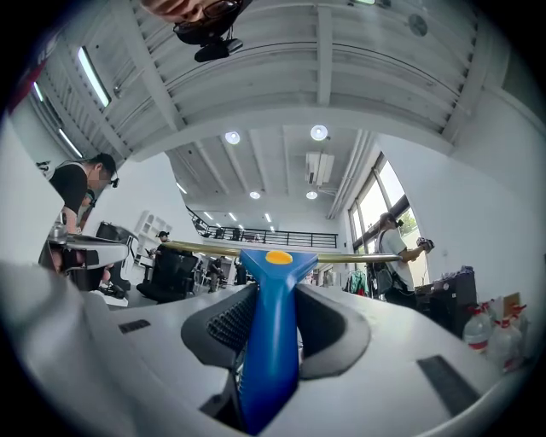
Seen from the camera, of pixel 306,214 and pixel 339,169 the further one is pixel 306,214.
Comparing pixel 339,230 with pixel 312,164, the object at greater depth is pixel 339,230.
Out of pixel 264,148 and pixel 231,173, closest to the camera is pixel 264,148.
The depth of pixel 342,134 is 4.1 m.
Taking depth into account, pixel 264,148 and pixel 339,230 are 5.8 m apart.
